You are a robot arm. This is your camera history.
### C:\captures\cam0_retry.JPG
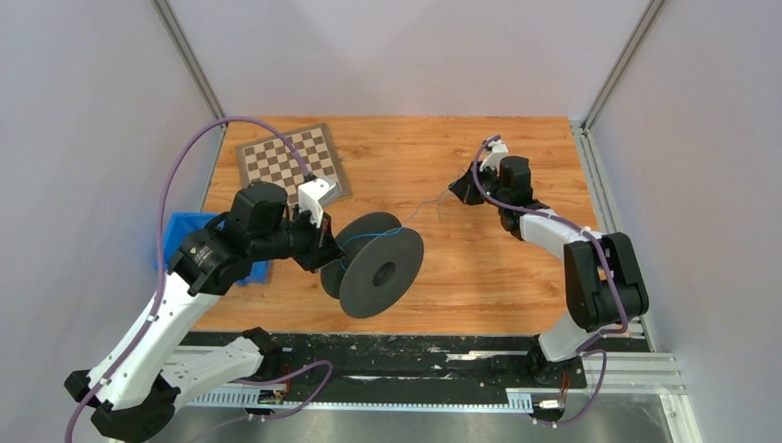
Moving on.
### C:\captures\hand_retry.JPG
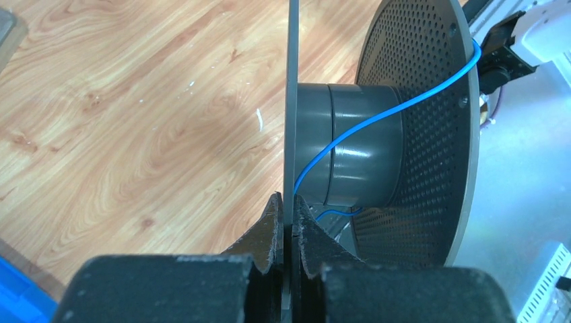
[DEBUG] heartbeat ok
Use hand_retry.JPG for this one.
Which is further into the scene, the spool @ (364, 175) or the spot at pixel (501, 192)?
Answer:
The spot at pixel (501, 192).
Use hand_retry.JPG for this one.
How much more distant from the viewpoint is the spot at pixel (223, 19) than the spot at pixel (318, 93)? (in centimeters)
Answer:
25 cm.
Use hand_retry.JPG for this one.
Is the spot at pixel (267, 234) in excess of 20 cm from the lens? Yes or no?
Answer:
No.
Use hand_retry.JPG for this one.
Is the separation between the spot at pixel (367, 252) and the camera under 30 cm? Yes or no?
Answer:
Yes.
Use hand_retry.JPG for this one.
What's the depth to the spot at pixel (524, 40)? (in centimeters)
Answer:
37 cm.
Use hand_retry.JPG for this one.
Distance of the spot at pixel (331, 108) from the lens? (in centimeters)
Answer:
16 cm.
